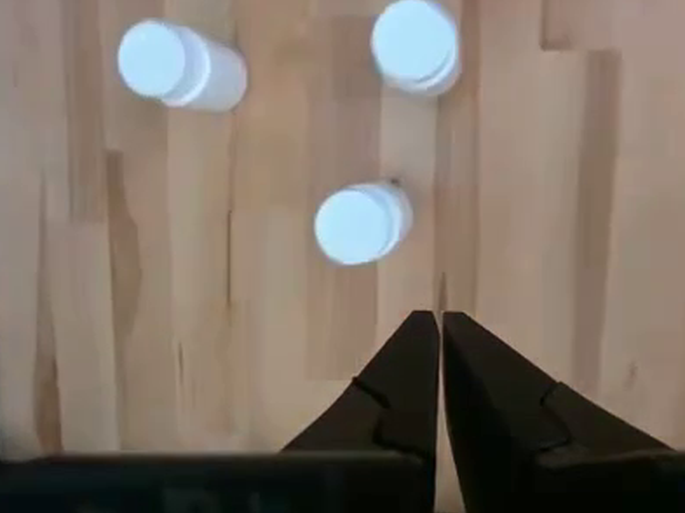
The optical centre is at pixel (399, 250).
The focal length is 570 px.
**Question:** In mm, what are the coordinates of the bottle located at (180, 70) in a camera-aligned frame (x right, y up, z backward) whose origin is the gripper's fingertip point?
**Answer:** (-112, 102, -159)

